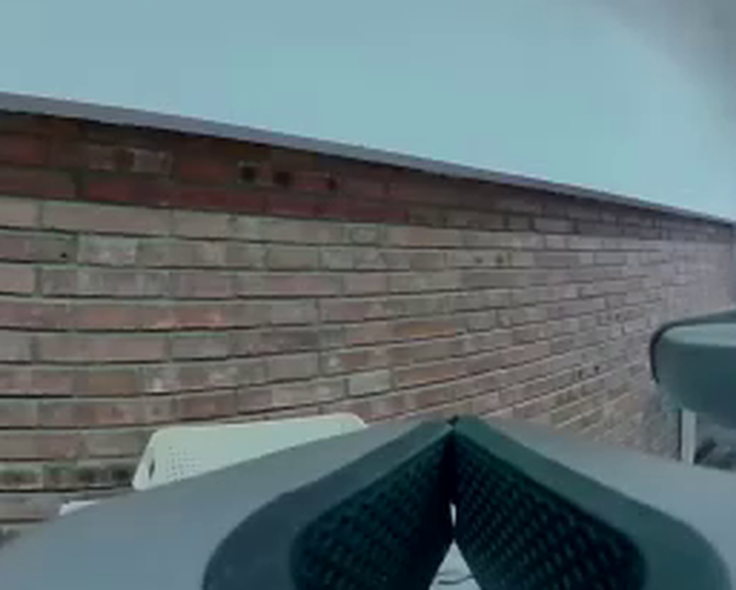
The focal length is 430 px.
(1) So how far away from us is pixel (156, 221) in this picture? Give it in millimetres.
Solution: Around 801 millimetres
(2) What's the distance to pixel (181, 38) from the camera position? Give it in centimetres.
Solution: Around 66.2 centimetres
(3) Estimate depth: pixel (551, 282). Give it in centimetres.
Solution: Around 132.5 centimetres
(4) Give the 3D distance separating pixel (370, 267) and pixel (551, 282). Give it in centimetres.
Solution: Around 66.3 centimetres
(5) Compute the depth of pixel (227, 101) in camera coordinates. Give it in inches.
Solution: Around 28.1 inches
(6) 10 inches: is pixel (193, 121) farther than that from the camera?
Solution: Yep
